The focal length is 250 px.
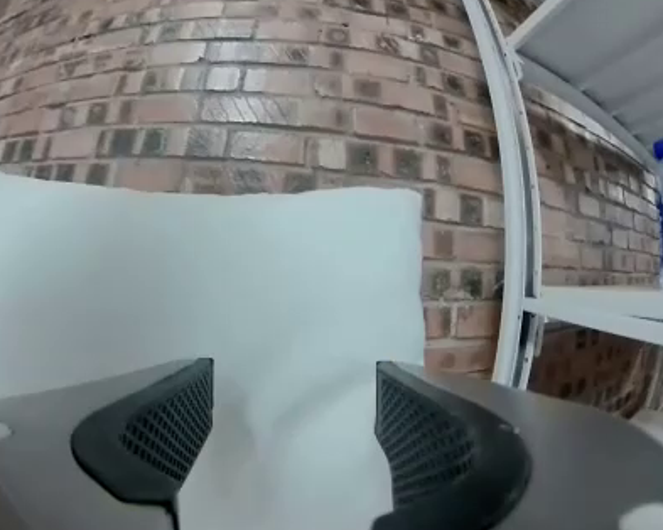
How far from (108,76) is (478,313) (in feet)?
2.548

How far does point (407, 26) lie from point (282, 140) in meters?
0.373

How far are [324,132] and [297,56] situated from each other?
155mm

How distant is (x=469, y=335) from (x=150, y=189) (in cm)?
55.0

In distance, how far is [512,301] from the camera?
1.050ft

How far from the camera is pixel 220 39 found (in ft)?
1.036

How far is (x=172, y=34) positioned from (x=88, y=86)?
0.629 ft

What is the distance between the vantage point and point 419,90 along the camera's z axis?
38.0 cm

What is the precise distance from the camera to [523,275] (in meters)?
0.312

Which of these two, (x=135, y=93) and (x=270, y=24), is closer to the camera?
(x=135, y=93)

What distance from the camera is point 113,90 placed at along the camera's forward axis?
28.3 cm

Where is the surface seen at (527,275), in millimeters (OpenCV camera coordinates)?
(266, 20, 311)

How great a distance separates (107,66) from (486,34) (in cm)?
69.9

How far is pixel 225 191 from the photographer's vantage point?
0.327m

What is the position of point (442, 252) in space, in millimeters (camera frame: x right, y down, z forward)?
(174, -17, 388)

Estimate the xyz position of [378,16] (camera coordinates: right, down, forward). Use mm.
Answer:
(113, -482, 368)

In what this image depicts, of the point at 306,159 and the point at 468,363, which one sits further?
the point at 468,363

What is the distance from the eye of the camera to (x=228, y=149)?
326mm

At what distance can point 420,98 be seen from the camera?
0.380m

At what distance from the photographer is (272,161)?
338mm
